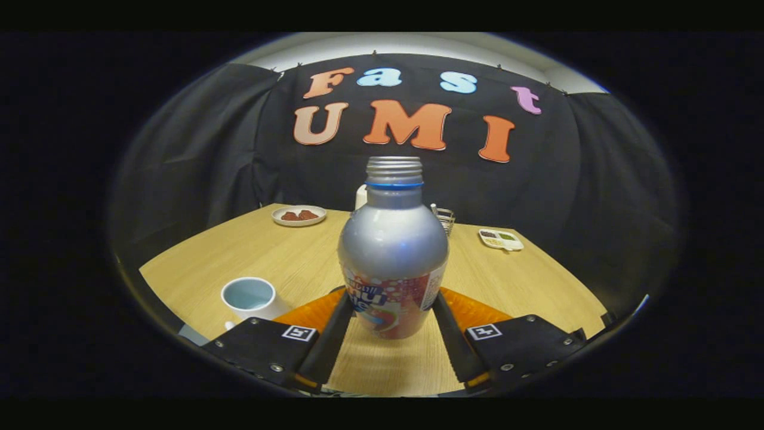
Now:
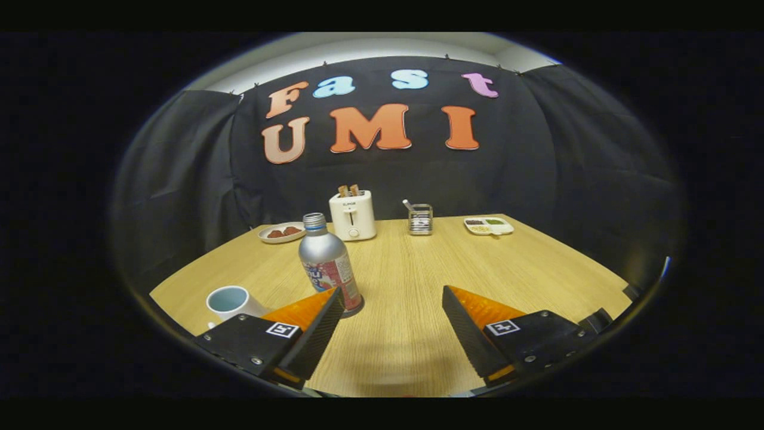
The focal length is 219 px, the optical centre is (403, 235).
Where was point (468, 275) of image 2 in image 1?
[479, 288]
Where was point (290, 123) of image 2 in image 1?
[327, 106]
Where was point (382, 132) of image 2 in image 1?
[420, 130]
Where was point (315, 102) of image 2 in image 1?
[357, 89]
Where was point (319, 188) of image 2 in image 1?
[342, 175]
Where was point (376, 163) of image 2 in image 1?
hidden
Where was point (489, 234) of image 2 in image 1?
[500, 248]
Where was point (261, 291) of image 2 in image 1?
[274, 278]
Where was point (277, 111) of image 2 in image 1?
[316, 93]
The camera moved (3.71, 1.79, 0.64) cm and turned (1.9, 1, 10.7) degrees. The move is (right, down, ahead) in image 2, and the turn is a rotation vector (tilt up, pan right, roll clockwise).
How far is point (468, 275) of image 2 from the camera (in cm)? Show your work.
Same point in image 1: (479, 288)
Lens distortion: too large to triangulate
Estimated depth ≈ 33.0 cm
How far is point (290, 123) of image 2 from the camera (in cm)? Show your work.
Same point in image 1: (327, 106)
Lens distortion: too large to triangulate
Estimated depth ≈ 62.3 cm
